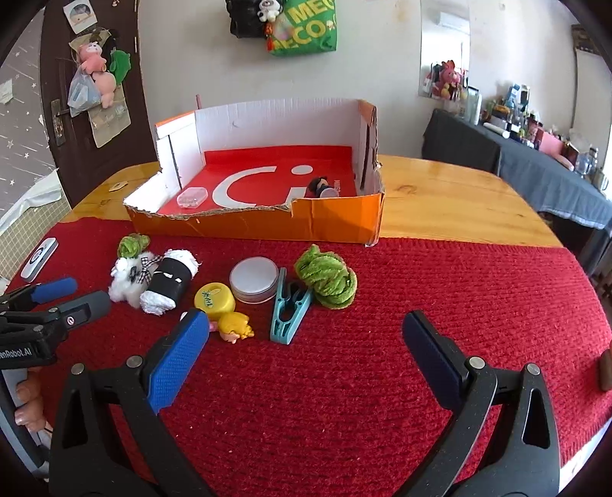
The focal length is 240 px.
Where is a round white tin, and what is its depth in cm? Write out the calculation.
Pixel: (254, 279)
Edges: (228, 280), (277, 280)
Size in the image = 277 − 228 = 49 px
Actual size ≈ 3.8 cm
Depth = focal length × actual size ÷ size in the image = 240 × 3.8 ÷ 49 = 18.6 cm
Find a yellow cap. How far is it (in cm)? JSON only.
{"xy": [214, 300], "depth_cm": 15.6}
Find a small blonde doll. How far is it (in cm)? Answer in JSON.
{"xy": [233, 331], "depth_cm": 13.6}
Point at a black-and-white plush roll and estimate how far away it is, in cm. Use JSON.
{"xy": [170, 281], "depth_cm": 16.1}
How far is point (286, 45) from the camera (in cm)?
80.8
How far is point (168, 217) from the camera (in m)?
0.190
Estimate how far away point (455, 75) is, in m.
0.784
